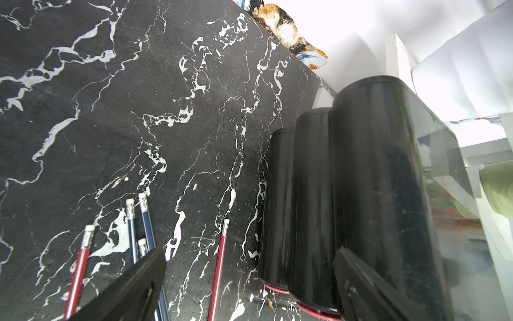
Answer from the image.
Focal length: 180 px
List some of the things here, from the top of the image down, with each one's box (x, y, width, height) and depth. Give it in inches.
1. black cylindrical canister: [332, 76, 120, 244]; 5.1 in
2. black cylindrical canister: [289, 108, 49, 207]; 6.2 in
3. black cylindrical canister: [258, 128, 36, 164]; 8.1 in
4. blue pencil: [138, 192, 31, 129]; 7.1 in
5. blue pencil: [126, 198, 12, 67]; 7.4 in
6. red pencil: [208, 219, 22, 102]; 8.4 in
7. red pencil: [64, 225, 31, 95]; 6.2 in
8. blue pencil: [138, 238, 22, 83]; 7.3 in

